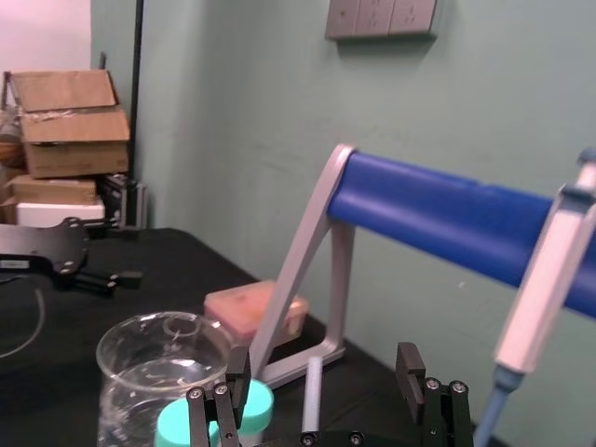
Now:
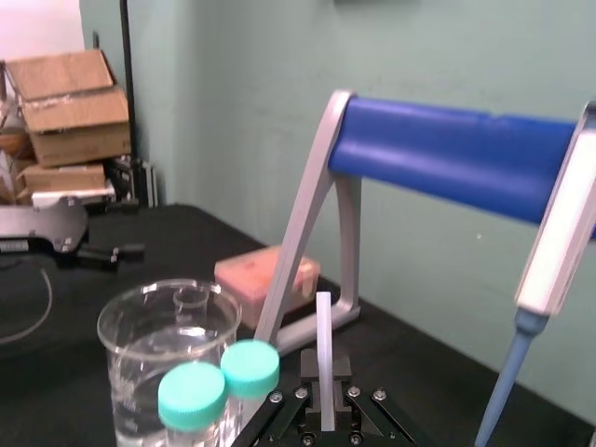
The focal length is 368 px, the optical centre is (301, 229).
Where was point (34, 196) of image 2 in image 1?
[21, 205]
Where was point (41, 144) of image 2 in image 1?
[34, 155]
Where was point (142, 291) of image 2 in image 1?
[140, 319]
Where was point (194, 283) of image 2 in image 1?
[192, 317]
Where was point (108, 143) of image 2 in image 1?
[103, 161]
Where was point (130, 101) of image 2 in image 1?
[133, 123]
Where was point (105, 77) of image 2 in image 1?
[109, 97]
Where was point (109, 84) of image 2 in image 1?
[111, 103]
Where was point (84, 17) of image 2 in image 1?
[94, 38]
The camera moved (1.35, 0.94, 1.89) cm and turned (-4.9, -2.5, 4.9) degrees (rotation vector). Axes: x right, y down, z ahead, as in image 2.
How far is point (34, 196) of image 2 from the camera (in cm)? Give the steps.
Match in image 1: (21, 205)
Lens distortion: small
Without the rotation = (21, 205) rotated by (4.9, 2.5, -4.9) degrees = (42, 197)
Shift in x = 42 − 34 = 8 px, too small to triangulate
Depth ≈ 153.6 cm
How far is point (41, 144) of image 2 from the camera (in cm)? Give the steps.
Match in image 1: (34, 155)
Lens distortion: small
Without the rotation = (34, 155) rotated by (4.9, 2.5, -4.9) degrees = (47, 147)
Shift in x = 47 − 41 = 6 px, too small to triangulate
Depth ≈ 153.8 cm
